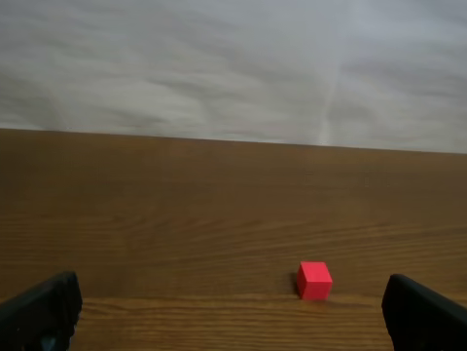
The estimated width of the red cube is 0.034 m.
